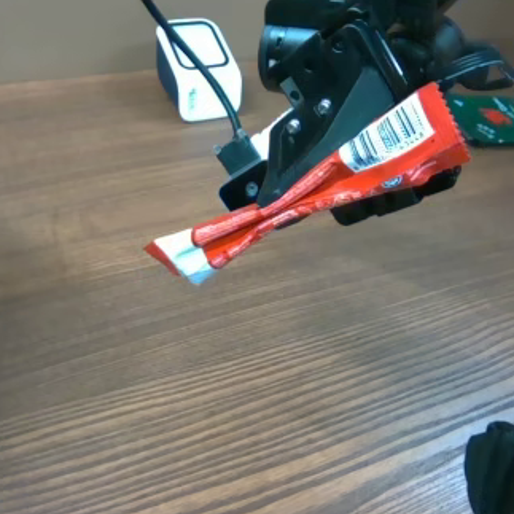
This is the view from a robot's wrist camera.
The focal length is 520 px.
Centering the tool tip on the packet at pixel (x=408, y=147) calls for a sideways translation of 6.5 centimetres right.
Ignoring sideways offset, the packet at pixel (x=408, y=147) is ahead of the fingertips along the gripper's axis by 11.8 centimetres.
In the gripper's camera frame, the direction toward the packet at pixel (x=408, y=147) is up.
